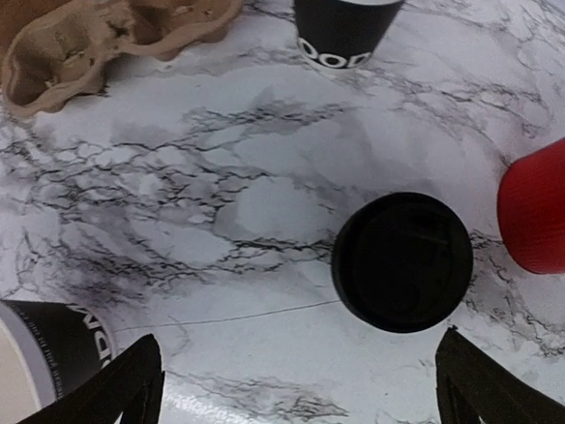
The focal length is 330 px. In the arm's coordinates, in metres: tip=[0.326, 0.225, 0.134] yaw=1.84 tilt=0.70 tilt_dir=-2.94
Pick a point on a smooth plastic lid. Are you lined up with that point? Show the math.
Smooth plastic lid: at (403, 255)
Where the gripper would land if it went straight down: (286, 310)
Gap right in the image ≈ 0.069 m
Gap up in the image ≈ 0.035 m
Image right, in the arm's axes = (cos(yaw), sin(yaw)) = (cos(1.84), sin(1.84)) = (-0.266, 0.964)
Image up, in the arm's axes = (-sin(yaw), cos(yaw)) = (-0.964, -0.266)
Move = gap right · image right + gap up · image up = 0.069 · (-0.266, 0.964) + 0.035 · (-0.964, -0.266) = (-0.052, 0.057) m
Target = tip + move = (0.326, 0.225) + (-0.052, 0.057) = (0.274, 0.282) m
Length of the move = √((-0.052)² + 0.057²) = 0.077 m
Lined up (within 0.02 m)? 0.077 ≥ 0.02, so no
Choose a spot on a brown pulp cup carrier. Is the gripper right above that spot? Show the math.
Brown pulp cup carrier: at (178, 3)
Where the gripper would land if it went straight down: (286, 310)
Gap right in the image ≈ -0.097 m
Gap up in the image ≈ 0.250 m
Image right, in the arm's axes = (cos(yaw), sin(yaw)) = (cos(1.84), sin(1.84)) = (-0.266, 0.964)
Image up, in the arm's axes = (-sin(yaw), cos(yaw)) = (-0.964, -0.266)
Move = gap right · image right + gap up · image up = -0.097 · (-0.266, 0.964) + 0.250 · (-0.964, -0.266) = (-0.215, -0.160) m
Target = tip + move = (0.326, 0.225) + (-0.215, -0.160) = (0.111, 0.065) m
Length of the move = √((-0.215)² + (-0.160)²) = 0.268 m
Lined up (within 0.02 m)? 0.268 ≥ 0.02, so no
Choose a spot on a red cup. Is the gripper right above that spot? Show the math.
Red cup: at (556, 192)
Where the gripper would land if it went straight down: (286, 310)
Gap right in the image ≈ 0.175 m
Gap up in the image ≈ 0.066 m
Image right, in the arm's axes = (cos(yaw), sin(yaw)) = (cos(1.84), sin(1.84)) = (-0.266, 0.964)
Image up, in the arm's axes = (-sin(yaw), cos(yaw)) = (-0.964, -0.266)
Move = gap right · image right + gap up · image up = 0.175 · (-0.266, 0.964) + 0.066 · (-0.964, -0.266) = (-0.110, 0.151) m
Target = tip + move = (0.326, 0.225) + (-0.110, 0.151) = (0.216, 0.376) m
Length of the move = √((-0.110)² + 0.151²) = 0.187 m
Lined up (within 0.02 m)? 0.187 ≥ 0.02, so no
